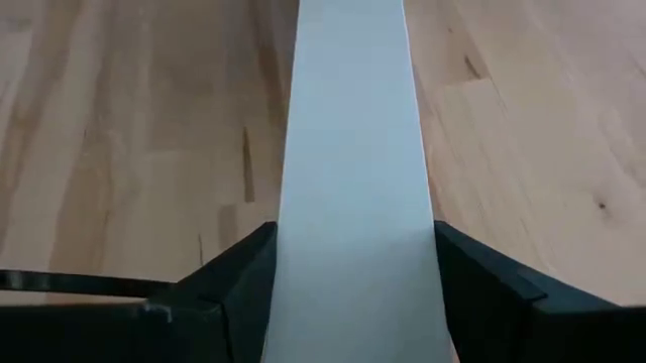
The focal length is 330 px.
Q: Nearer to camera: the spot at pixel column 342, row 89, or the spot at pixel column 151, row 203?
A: spot at pixel column 342, row 89
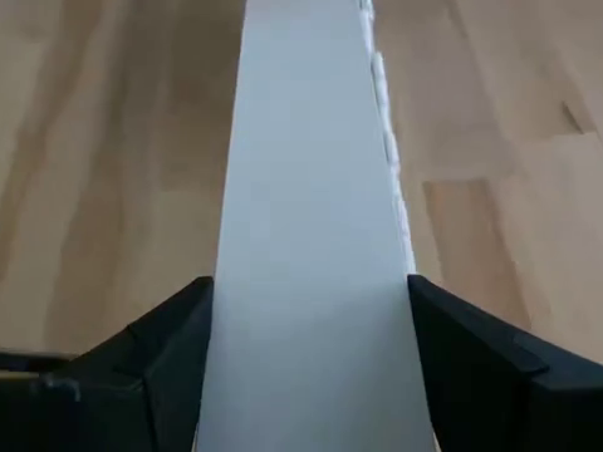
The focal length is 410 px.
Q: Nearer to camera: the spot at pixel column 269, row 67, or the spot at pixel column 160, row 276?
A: spot at pixel column 269, row 67
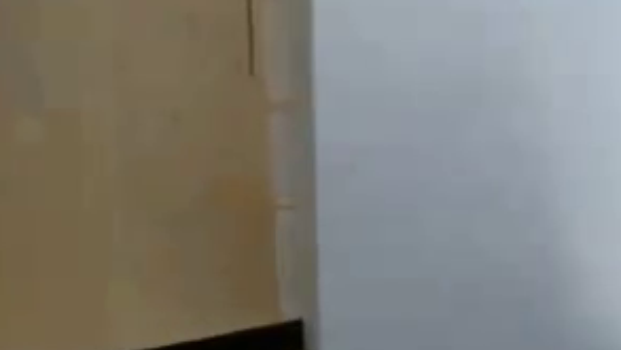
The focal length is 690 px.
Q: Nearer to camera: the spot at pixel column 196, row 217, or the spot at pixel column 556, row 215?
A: spot at pixel column 556, row 215
